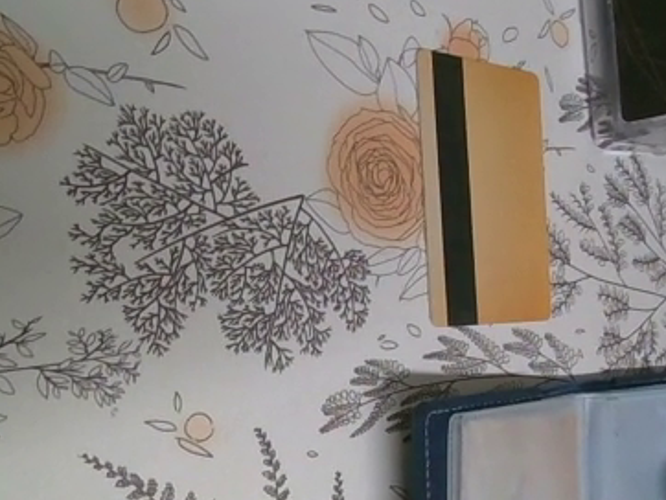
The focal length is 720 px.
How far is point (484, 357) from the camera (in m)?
0.233
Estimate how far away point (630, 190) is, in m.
0.277
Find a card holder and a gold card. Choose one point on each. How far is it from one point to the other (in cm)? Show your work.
Card holder: at (578, 477), depth ≈ 24.4 cm
Gold card: at (477, 107), depth ≈ 23.2 cm
Difference across the image ≈ 12.7 cm
Depth difference = 24.4 − 23.2 = 1.2 cm
Straight-line distance = √(difference across the image² + depth difference²) = √(12.7² + 1.2²) = 12.8 cm
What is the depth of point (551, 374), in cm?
25.1
